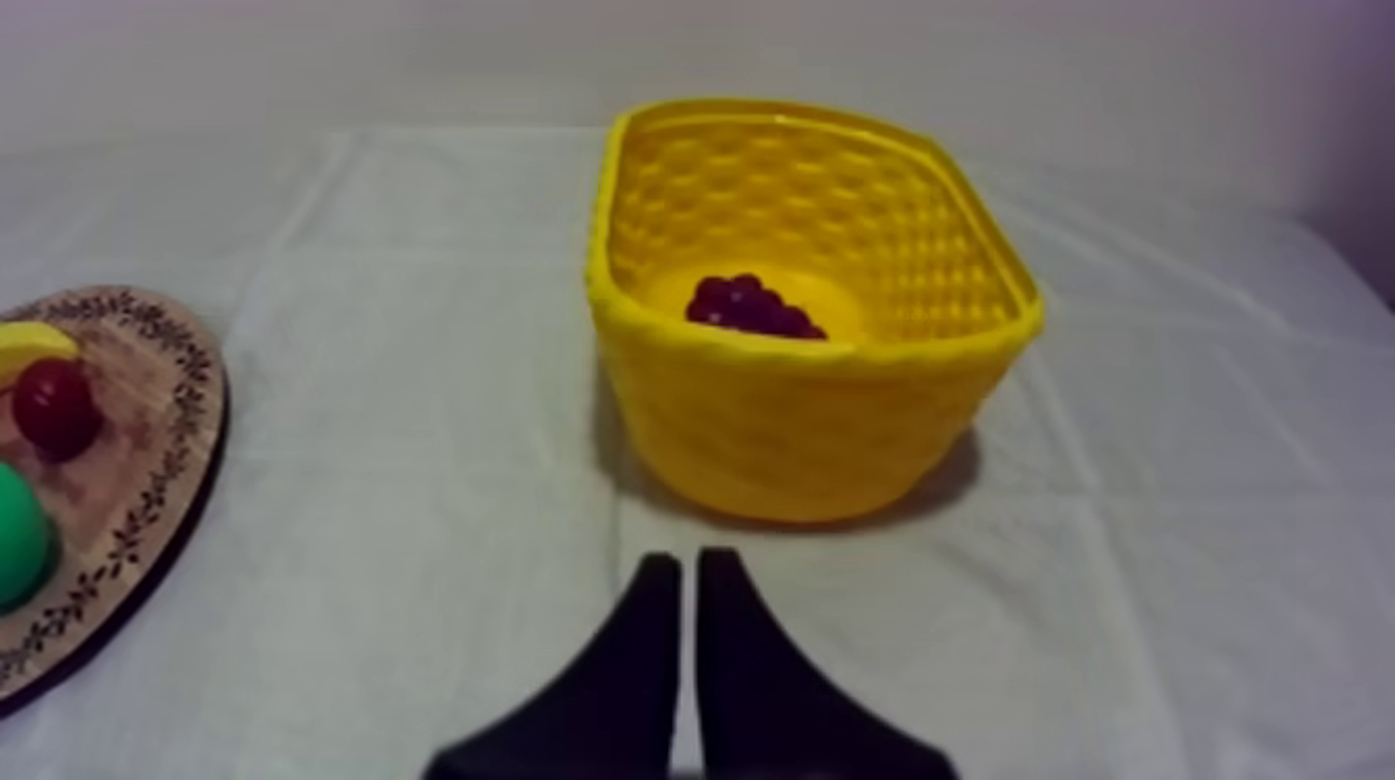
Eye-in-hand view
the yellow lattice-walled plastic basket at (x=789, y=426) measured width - 0.16 m.
